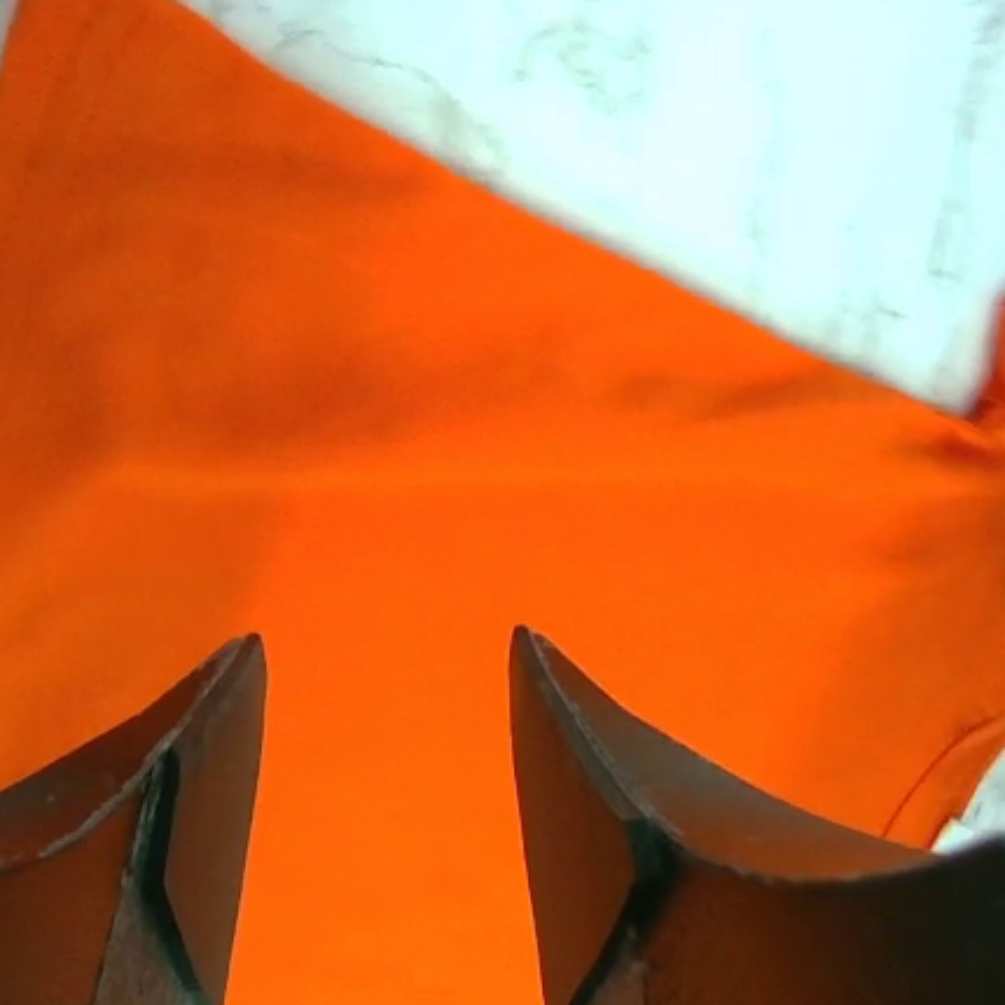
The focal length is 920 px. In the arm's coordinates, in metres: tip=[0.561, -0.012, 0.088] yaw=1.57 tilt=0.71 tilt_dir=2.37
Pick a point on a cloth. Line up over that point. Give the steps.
Cloth: pixel (255, 377)
Spot straight below the gripper: (218, 513)
Error right in the image ≈ 0.010 m
Error up in the image ≈ 0.029 m
Image right, in the arm's axes = (cos(yaw), sin(yaw)) = (cos(1.57), sin(1.57)) = (0.001, 1.000)
Image up, in the arm's axes = (-sin(yaw), cos(yaw)) = (-1.000, 0.001)
Move = error right × image right + error up × image up = 0.010 × (0.001, 1.000) + 0.029 × (-1.000, 0.001) = (-0.029, 0.010) m
Goal = tip + move = (0.561, -0.012) + (-0.029, 0.010) = (0.532, -0.002) m
Length of the move = √((-0.029)² + 0.010²) = 0.031 m
Lined up already (within 0.02 m)? 0.031 ≥ 0.02, so no
